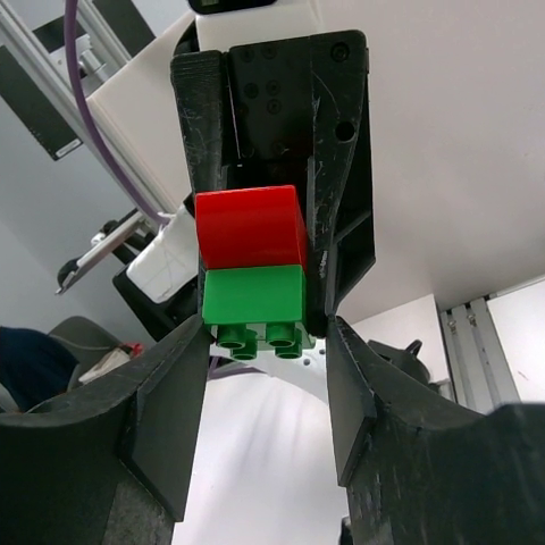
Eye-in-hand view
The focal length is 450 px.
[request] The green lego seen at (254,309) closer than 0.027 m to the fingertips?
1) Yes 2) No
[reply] 1
